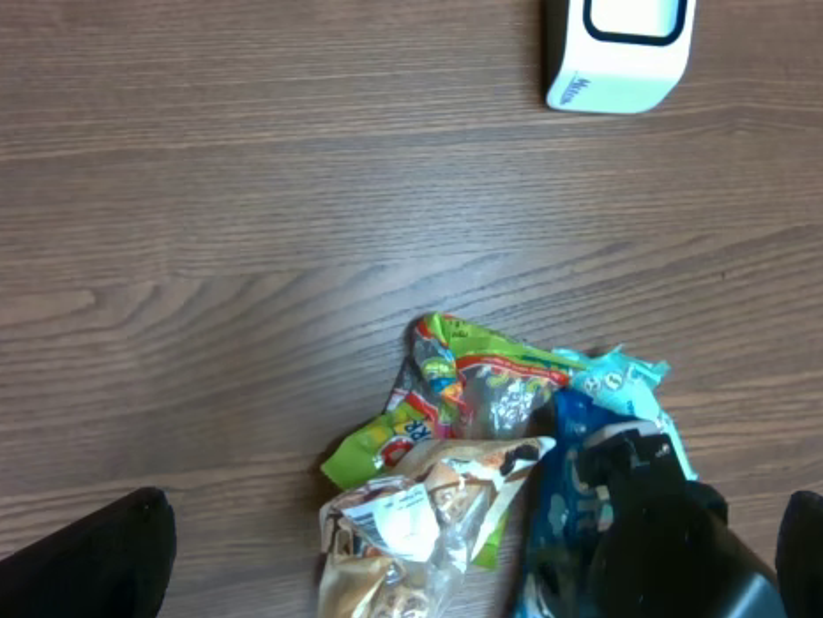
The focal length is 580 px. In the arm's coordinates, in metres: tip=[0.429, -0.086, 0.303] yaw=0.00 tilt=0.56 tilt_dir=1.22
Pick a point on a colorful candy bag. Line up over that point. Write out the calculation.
Colorful candy bag: pixel (405, 527)
Going straight down, the gripper lands at: (370, 395)
Error right in the picture ≈ 0.016 m
Error up in the picture ≈ -0.066 m
Picture right, in the arm's axes = (cos(yaw), sin(yaw)) = (cos(0.00), sin(0.00)) = (1.000, 0.000)
Picture up, in the arm's axes = (-sin(yaw), cos(yaw)) = (0.000, 1.000)
Move = error right × picture right + error up × picture up = 0.016 × (1.000, 0.000) + (-0.066) × (0.000, 1.000) = (0.016, -0.066) m
Target = tip + move = (0.429, -0.086) + (0.016, -0.066) = (0.445, -0.152) m
Distance to move = √(0.016² + (-0.066)²) = 0.068 m
Lined up before moving (within 0.02 m)? 0.068 ≥ 0.02, so no
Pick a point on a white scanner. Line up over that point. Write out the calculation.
White scanner: pixel (617, 41)
Going straight down, the gripper lands at: (370, 395)
Error right in the picture ≈ 0.152 m
Error up in the picture ≈ 0.237 m
Picture right, in the arm's axes = (cos(yaw), sin(yaw)) = (cos(0.00), sin(0.00)) = (1.000, 0.000)
Picture up, in the arm's axes = (-sin(yaw), cos(yaw)) = (0.000, 1.000)
Move = error right × picture right + error up × picture up = 0.152 × (1.000, 0.000) + 0.237 × (0.000, 1.000) = (0.152, 0.237) m
Target = tip + move = (0.429, -0.086) + (0.152, 0.237) = (0.581, 0.151) m
Distance to move = √(0.152² + 0.237²) = 0.282 m
Lined up before moving (within 0.02 m)? 0.282 ≥ 0.02, so no
